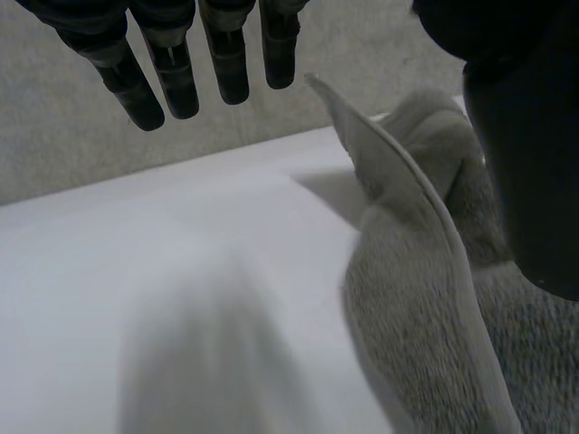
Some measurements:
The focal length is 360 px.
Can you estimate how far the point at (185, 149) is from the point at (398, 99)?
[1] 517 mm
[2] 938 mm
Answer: [1]
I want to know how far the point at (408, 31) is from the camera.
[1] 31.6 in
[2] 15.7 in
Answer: [1]
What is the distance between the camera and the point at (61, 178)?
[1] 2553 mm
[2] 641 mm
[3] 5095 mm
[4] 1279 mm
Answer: [2]
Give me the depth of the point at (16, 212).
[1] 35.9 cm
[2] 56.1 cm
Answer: [2]
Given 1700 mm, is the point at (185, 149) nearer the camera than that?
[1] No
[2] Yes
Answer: [2]
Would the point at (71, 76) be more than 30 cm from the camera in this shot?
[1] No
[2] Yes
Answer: [2]
